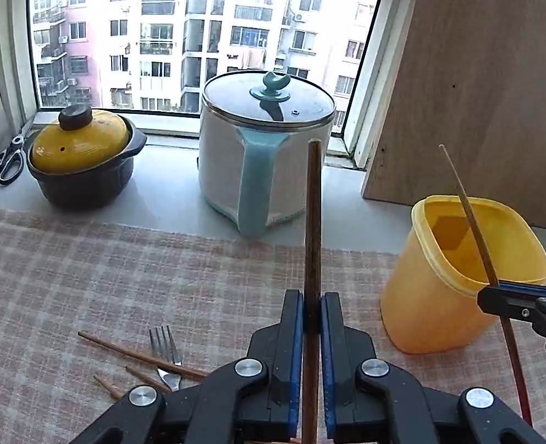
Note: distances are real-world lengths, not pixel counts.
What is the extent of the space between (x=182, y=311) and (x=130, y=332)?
6.0cm

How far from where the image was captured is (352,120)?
56.0cm

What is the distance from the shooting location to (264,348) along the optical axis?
0.09 metres

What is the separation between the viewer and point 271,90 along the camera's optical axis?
1.279 feet

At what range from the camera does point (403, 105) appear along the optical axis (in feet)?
1.41

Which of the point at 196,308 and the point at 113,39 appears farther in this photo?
the point at 113,39

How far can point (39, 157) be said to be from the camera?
0.36 metres

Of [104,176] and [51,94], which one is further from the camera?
[51,94]

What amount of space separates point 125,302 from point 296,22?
469 millimetres

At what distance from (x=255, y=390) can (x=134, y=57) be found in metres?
0.60

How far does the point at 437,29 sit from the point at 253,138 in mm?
296

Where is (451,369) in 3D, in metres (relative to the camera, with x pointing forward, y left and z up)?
(0.311, -0.192, -0.165)

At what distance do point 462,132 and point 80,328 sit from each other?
56.4 cm

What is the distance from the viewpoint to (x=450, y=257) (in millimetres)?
358

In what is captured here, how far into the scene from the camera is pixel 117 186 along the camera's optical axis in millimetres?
435

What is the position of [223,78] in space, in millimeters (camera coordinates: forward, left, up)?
(420, 69, 189)

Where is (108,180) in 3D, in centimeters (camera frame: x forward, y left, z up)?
(40.6, 21.8, 5.2)

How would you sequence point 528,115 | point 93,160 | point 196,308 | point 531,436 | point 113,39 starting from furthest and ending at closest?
point 113,39 → point 528,115 → point 93,160 → point 196,308 → point 531,436

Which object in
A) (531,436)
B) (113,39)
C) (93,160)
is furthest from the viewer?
(113,39)

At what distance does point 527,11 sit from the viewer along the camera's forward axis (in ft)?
1.04

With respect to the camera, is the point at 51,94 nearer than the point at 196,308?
No

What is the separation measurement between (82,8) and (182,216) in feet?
1.40

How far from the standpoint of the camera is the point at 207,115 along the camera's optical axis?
37.2 centimetres
